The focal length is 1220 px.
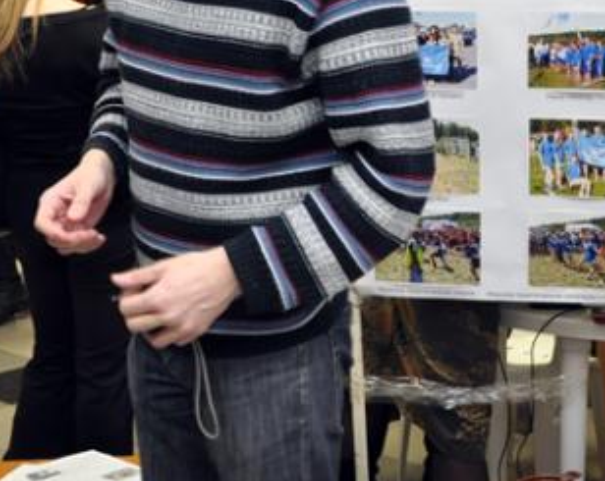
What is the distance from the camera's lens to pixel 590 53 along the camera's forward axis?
86.5 inches

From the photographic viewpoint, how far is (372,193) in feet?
4.11

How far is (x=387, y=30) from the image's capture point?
125 cm

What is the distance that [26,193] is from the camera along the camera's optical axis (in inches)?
113

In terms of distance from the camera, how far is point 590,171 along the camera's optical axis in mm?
2231

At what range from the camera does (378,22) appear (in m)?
1.25

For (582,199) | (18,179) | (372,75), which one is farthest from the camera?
(18,179)

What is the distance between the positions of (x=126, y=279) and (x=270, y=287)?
142 mm

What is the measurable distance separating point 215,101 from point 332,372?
1.12 ft

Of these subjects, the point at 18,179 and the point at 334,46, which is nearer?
the point at 334,46

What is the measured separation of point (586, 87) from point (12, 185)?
54.7 inches

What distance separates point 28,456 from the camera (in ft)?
9.95

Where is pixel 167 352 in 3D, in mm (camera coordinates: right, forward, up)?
(-153, 1400, -127)

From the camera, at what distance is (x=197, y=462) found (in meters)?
1.45

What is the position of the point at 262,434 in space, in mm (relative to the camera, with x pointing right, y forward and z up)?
(-44, 1357, -214)

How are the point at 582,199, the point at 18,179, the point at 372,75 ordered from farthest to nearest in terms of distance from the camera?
1. the point at 18,179
2. the point at 582,199
3. the point at 372,75

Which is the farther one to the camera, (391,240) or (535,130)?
(535,130)

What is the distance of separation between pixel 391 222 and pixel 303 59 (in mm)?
194

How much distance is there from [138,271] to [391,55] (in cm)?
34

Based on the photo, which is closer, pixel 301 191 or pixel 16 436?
pixel 301 191

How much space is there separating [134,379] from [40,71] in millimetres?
1436

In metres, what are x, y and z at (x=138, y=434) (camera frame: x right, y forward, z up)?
(-0.20, 1.50, -0.24)

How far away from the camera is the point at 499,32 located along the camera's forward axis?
7.30 feet
